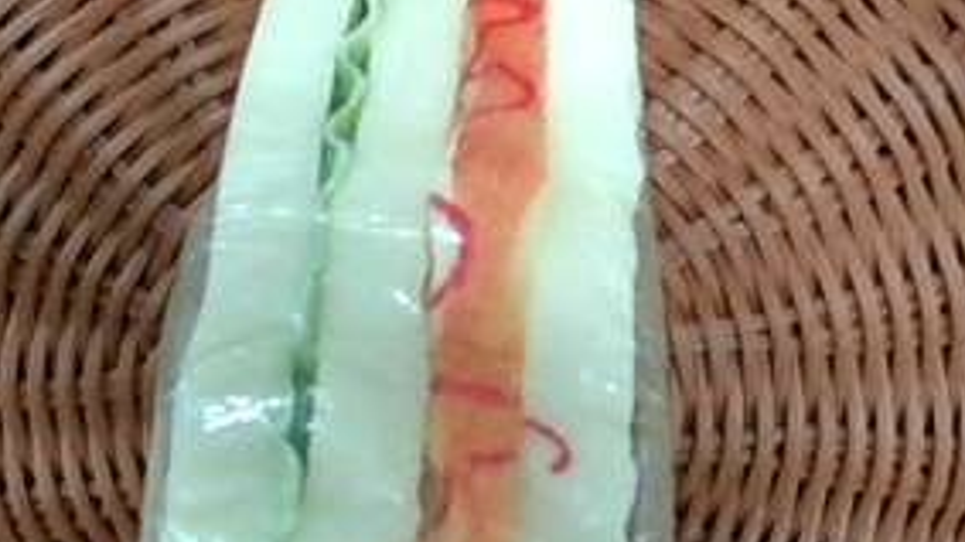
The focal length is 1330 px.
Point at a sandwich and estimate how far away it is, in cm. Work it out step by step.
Location: (407, 400)
Endpoints: (155, 450), (665, 519)
Size in pixels = sqrt((665 - 155)^2 + (519 - 450)^2) = 515 px
Actual size: about 5.4 cm
Distance from the camera = focal length * actual size / size in pixels = 1330 * 5.4 / 515 = 13.9 cm
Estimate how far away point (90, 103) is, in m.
0.214
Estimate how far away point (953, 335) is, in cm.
21.5
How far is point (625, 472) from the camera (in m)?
0.137
